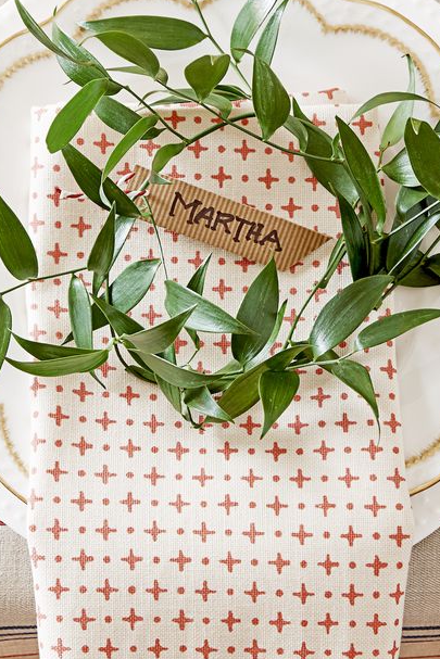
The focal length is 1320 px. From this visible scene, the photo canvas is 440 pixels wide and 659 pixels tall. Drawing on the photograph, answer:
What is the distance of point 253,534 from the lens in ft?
2.15

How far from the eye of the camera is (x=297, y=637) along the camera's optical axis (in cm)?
66

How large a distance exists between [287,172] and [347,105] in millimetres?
48

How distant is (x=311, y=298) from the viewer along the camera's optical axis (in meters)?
0.65

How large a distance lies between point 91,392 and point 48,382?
0.07ft

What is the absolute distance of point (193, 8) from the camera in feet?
2.36

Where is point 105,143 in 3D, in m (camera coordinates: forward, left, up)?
(0.67, 0.06, 0.10)

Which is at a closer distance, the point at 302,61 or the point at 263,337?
the point at 263,337

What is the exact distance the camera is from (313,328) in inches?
23.4

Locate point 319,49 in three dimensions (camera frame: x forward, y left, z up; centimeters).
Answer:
(71, -6, 15)

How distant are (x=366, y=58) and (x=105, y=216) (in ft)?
0.57

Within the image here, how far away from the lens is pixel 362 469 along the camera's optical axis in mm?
659

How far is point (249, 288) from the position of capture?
63 cm

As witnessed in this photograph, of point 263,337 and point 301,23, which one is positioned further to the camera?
point 301,23

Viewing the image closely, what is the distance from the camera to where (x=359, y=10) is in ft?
2.35

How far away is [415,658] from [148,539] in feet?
0.60

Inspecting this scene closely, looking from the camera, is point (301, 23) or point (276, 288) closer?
point (276, 288)

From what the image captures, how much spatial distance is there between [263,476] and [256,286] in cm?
13

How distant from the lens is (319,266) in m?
0.68

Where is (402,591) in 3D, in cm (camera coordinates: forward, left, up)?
(65, -9, -12)

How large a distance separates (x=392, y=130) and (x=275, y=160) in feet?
0.21
